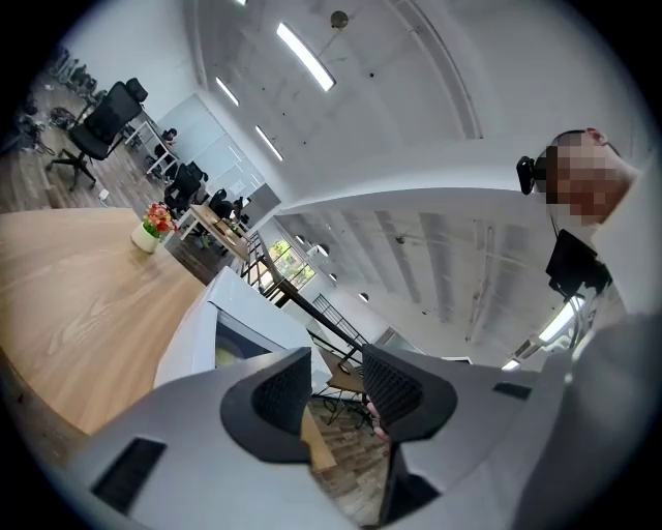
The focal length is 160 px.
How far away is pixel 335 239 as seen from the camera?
595.8 cm

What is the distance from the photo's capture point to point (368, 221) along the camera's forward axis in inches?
157.93

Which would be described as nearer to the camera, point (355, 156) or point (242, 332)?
point (242, 332)

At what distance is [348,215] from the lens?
14.807 feet

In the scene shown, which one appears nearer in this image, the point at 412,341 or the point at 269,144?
the point at 269,144

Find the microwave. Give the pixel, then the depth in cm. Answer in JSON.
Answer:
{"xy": [239, 322], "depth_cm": 30.5}

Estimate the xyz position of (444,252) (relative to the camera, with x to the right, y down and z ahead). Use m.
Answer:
(2.238, -0.294, 2.776)

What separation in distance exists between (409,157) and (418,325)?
18.201ft

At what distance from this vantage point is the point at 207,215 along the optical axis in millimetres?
1628

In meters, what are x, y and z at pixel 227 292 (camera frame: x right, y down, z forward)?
(-0.268, 0.065, 0.347)

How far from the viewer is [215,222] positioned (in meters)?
1.730

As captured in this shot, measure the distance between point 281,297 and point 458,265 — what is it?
128.50 inches

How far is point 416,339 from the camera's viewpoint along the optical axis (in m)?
5.417

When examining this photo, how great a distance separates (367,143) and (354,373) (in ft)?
11.634

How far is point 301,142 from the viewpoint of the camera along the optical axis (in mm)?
3440

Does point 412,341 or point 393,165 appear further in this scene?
point 412,341

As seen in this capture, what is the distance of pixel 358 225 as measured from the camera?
4.496 meters

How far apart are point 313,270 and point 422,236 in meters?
4.535
